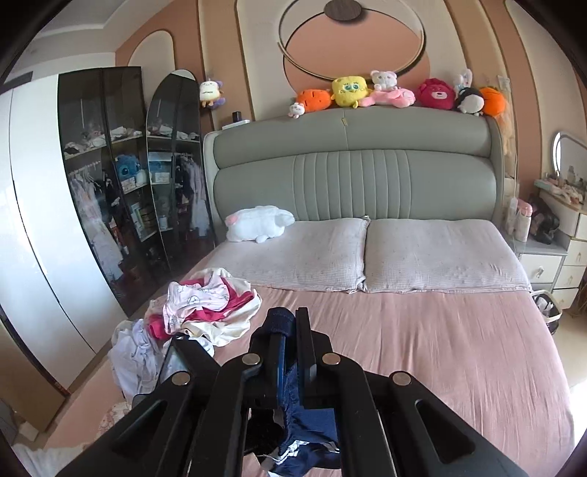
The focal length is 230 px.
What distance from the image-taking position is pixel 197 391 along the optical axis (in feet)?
0.207

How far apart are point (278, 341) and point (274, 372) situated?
0.062 ft

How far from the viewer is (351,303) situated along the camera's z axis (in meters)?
0.659

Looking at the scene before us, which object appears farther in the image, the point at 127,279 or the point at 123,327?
the point at 127,279

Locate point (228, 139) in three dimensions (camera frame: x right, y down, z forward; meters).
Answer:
(-0.345, -0.615, 1.056)

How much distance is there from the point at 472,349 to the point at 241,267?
82.0cm

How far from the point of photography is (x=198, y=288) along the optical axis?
2.229ft

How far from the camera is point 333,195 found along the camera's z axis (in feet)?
3.130

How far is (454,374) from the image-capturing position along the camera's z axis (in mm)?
365

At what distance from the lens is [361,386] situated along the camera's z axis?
0.062 metres

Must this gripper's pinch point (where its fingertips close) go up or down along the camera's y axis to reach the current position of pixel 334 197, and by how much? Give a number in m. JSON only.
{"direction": "up", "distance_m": 0.287}

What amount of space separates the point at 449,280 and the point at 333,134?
74.9 cm

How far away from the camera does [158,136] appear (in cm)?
135.8

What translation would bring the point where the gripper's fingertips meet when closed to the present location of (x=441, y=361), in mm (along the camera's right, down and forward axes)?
(352, 217, 280)

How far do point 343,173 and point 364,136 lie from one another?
19.8cm

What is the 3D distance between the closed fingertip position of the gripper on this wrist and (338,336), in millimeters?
480

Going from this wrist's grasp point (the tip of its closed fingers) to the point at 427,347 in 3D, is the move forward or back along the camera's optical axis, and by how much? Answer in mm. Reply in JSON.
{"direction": "forward", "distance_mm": 329}

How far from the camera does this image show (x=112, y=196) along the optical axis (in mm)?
1128

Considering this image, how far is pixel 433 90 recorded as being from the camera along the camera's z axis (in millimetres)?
659

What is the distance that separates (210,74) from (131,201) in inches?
40.10

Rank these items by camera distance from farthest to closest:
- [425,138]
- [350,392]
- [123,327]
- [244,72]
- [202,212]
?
[202,212], [244,72], [425,138], [123,327], [350,392]

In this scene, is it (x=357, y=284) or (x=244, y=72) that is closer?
(x=357, y=284)

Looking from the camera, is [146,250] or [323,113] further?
[146,250]

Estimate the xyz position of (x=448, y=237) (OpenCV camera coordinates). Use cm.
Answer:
(61.1, -6.7, 73.6)

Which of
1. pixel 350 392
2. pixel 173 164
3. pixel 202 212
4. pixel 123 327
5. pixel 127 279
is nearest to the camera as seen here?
pixel 350 392

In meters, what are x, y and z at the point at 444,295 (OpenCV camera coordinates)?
(0.479, 0.127, 0.591)

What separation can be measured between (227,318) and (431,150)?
3.478ft
